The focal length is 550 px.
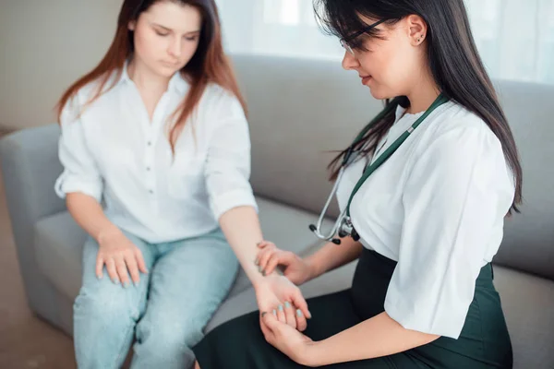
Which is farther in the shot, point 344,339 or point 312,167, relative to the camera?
point 312,167

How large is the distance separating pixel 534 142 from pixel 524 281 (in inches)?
13.8

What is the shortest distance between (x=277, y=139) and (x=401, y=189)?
37.7 inches

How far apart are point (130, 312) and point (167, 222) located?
276 millimetres

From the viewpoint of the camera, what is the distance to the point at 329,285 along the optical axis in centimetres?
138

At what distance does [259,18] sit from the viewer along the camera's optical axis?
7.55ft

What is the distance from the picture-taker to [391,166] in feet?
2.98

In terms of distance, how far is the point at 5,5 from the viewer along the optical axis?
3.71 m

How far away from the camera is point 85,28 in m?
3.21

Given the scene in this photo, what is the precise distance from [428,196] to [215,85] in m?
0.82

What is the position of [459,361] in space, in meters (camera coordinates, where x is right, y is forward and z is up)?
(0.30, 0.89, -0.29)

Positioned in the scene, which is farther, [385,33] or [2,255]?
[2,255]

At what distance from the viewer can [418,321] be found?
0.81 metres

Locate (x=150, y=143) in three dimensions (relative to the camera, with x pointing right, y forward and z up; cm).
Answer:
(-32, 139, 10)

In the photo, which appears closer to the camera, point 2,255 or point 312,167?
point 312,167

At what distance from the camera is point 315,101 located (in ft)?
5.68

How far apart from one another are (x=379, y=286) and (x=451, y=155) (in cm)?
32

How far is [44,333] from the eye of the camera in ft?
6.05

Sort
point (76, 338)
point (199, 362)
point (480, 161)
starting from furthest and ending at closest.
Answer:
point (76, 338), point (199, 362), point (480, 161)

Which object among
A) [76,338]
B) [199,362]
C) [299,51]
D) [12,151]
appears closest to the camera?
[199,362]

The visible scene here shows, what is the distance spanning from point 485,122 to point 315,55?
1.39m

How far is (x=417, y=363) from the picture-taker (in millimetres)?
912

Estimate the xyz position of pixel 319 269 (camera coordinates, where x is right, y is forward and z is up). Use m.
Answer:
(0.10, 1.24, -0.19)
